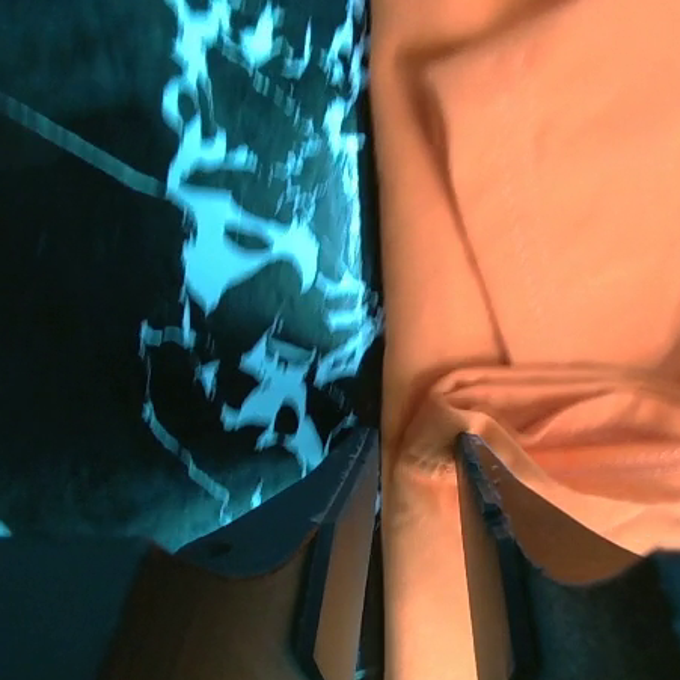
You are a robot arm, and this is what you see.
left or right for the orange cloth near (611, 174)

right

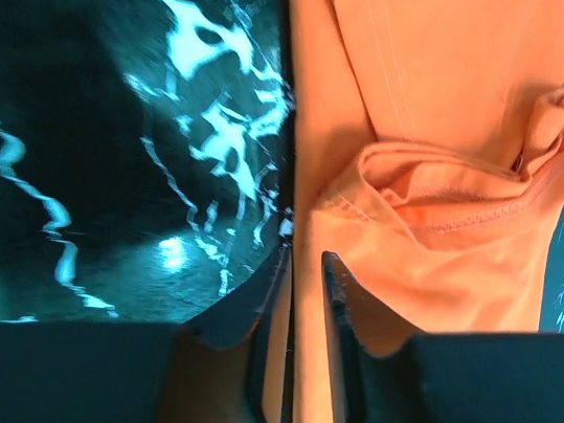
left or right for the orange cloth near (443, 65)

right

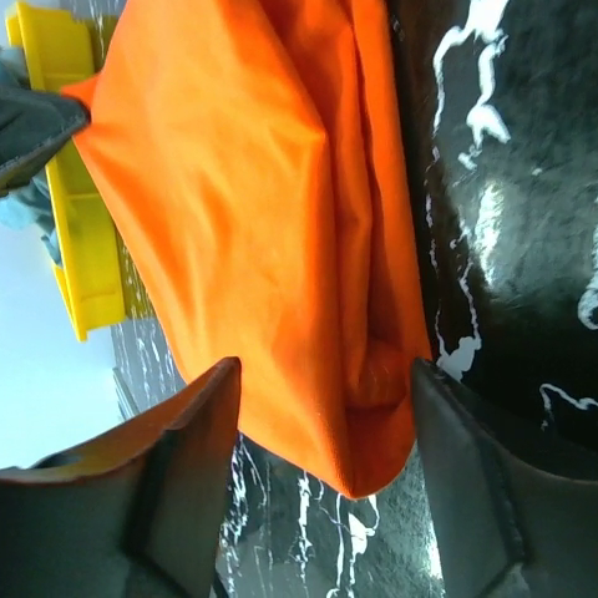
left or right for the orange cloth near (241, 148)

left

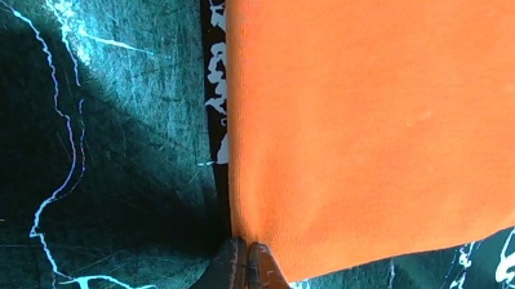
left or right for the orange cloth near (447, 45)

right

